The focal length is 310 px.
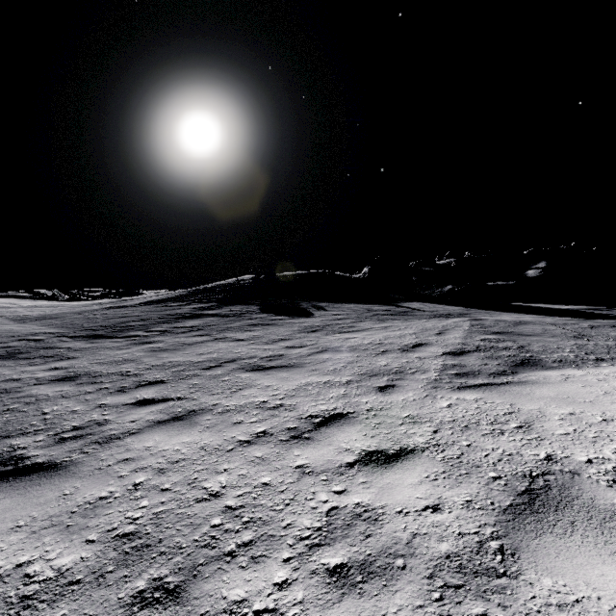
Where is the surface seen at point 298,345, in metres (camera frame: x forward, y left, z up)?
(8.78, 0.26, -1.06)

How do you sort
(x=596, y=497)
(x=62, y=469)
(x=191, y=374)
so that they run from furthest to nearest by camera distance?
(x=191, y=374) > (x=62, y=469) > (x=596, y=497)

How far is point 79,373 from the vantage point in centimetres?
700

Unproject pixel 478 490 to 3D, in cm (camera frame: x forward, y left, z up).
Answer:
(223, -124, -132)

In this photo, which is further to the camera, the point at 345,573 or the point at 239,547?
the point at 239,547

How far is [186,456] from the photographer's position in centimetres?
328

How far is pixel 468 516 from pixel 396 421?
5.27 ft

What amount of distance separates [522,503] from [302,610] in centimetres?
155

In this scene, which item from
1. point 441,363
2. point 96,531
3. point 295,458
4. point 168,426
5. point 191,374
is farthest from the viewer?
point 191,374

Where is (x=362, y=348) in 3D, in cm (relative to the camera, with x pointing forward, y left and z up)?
(749, -132, -99)

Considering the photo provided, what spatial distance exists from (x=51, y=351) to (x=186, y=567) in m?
10.2

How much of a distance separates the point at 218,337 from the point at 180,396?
512 centimetres

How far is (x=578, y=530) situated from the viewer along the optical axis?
1.78 metres

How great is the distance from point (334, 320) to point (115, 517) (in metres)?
10.5

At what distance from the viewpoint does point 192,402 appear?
4996 millimetres

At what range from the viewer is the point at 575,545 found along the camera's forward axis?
5.54 ft

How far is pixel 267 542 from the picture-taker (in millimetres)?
2025

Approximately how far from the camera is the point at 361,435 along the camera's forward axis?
3348mm

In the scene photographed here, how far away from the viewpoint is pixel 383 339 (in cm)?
828

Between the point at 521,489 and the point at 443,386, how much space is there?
7.99 feet

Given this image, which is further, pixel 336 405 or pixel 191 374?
pixel 191 374

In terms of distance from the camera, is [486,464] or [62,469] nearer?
[486,464]

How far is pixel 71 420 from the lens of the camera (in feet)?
15.2
